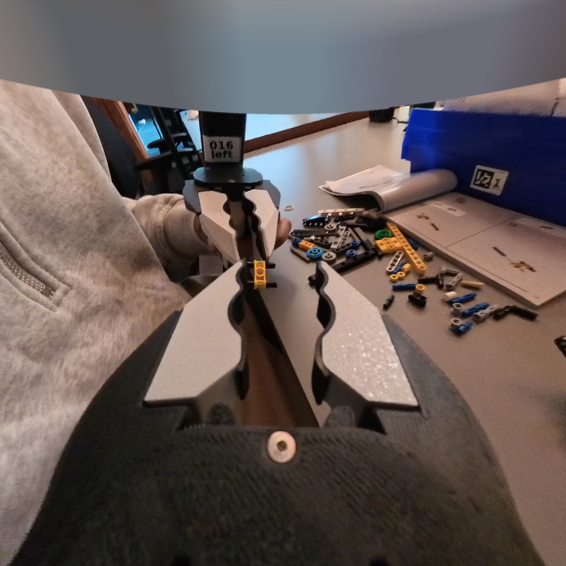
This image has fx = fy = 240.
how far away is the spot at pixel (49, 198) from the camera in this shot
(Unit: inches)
It's 6.3 inches away.
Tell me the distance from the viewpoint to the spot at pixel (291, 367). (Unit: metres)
I'd estimate 0.206 metres.
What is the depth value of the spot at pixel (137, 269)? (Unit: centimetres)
Maybe 24.5 centimetres.
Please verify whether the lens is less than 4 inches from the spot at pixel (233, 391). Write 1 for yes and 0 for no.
1
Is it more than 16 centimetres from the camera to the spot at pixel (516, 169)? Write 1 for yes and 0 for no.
1
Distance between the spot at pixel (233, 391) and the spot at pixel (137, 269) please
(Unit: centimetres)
Estimated: 22.4 centimetres.
